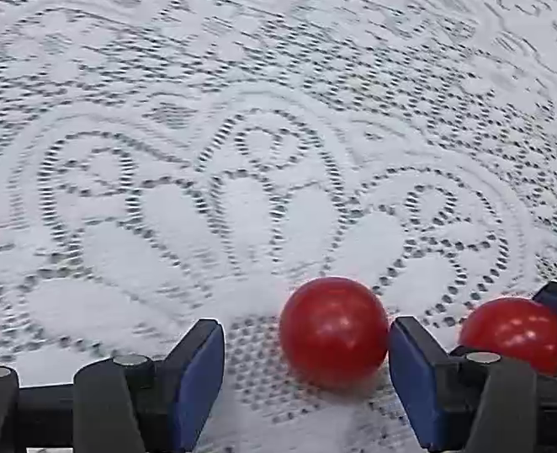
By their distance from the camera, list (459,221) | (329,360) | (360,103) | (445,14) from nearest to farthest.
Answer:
(329,360)
(459,221)
(360,103)
(445,14)

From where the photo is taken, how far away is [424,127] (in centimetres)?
26.9

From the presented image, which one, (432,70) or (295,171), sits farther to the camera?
(432,70)

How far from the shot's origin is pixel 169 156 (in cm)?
22.5

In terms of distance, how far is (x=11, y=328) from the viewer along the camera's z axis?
16.8 cm

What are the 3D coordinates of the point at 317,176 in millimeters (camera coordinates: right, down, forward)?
(15, -19, 234)

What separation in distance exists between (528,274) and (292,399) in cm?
10.4

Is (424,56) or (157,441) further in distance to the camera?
(424,56)

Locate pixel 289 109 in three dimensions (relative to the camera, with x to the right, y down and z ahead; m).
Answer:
(0.004, -0.049, 0.260)

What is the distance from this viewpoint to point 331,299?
0.525ft

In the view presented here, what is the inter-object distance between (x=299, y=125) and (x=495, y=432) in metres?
0.189

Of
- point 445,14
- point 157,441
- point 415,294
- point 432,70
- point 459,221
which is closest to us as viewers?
point 157,441

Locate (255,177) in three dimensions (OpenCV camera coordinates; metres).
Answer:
(-0.008, -0.018, 0.228)

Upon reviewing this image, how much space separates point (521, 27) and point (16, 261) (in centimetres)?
32.7

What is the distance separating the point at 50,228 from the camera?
0.641ft

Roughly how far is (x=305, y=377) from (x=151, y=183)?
91mm

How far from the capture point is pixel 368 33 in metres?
0.317

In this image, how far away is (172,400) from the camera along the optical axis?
4.14 inches

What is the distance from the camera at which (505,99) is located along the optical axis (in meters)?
0.295

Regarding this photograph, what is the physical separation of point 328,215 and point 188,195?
0.049 m

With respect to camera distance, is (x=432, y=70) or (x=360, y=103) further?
(x=432, y=70)

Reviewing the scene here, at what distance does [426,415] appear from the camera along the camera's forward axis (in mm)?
109

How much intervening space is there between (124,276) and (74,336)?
2.6 centimetres
